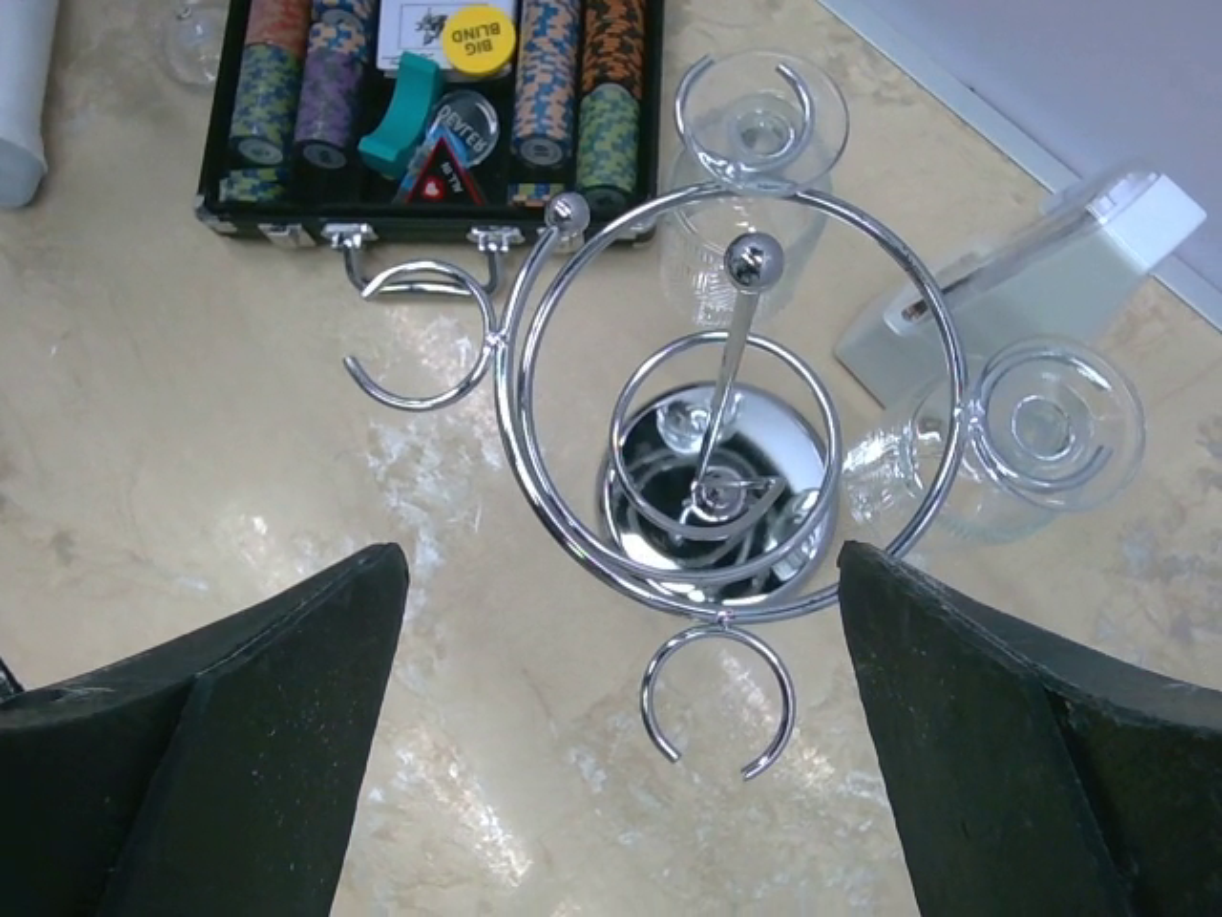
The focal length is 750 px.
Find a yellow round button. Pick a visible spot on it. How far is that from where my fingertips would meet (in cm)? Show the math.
Where the fingertips would meet: pixel (619, 560), depth ≈ 14.9 cm
Yellow round button: pixel (478, 39), depth ≈ 49.9 cm
Forward = object depth - fingertip depth = 49.9 - 14.9 = 35.0 cm
Right of the fingertips ≈ -9.8 cm
Down from the fingertips ≈ -30.7 cm
Straight-line distance = √(forward² + right² + down²) = √(35.0² + (-9.8)² + (-30.7)²) = 47.6 cm
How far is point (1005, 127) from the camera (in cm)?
51.5
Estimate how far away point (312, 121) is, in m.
0.477
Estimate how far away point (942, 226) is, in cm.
49.7
